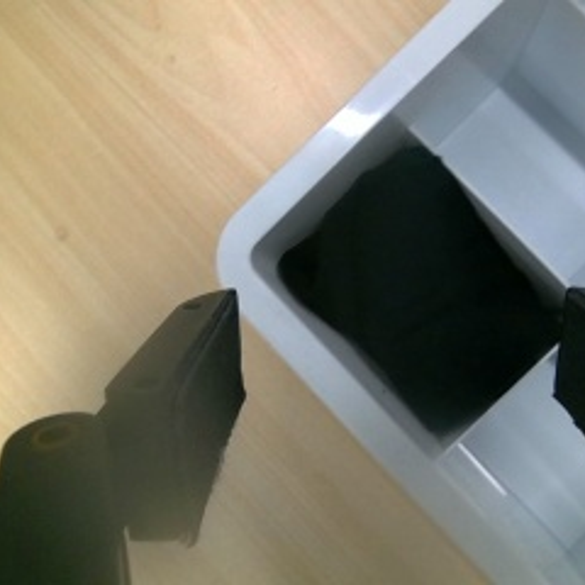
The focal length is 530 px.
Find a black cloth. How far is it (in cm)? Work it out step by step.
Pixel: (400, 271)
Opposite edges: (365, 352), (486, 231)
Apparent size = √((486 − 365)² + (352 − 231)²) = 171 px
Physical size ≈ 5.2 cm
Distance = focal length × physical size / apparent size = 530 × 5.2 / 171 = 16.1 cm
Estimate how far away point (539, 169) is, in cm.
20.2
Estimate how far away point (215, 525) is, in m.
0.212
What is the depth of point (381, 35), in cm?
20.8
